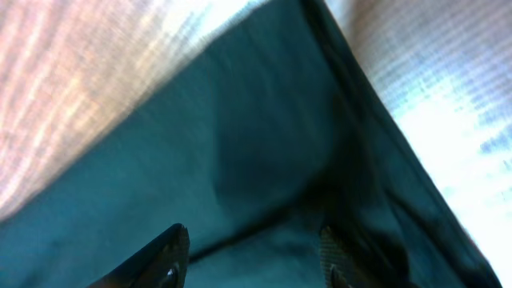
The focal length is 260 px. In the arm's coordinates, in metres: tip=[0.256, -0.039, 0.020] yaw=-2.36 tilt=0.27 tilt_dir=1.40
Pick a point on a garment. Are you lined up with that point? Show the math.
Garment: pixel (266, 131)
Where the gripper would land: (266, 191)
Error right in the image ≈ -0.002 m
Error up in the image ≈ 0.030 m
Image right, in the arm's axes = (cos(yaw), sin(yaw)) = (cos(-2.36), sin(-2.36)) = (-0.710, -0.704)
Image up, in the arm's axes = (-sin(yaw), cos(yaw)) = (0.704, -0.710)
Move = error right × image right + error up × image up = -0.002 × (-0.710, -0.704) + 0.030 × (0.704, -0.710) = (0.023, -0.020) m
Goal = tip + move = (0.256, -0.039) + (0.023, -0.020) = (0.279, -0.059) m
Length of the move = √(0.023² + (-0.020)²) = 0.030 m
Lined up (within 0.02 m)? 0.030 ≥ 0.02, so no
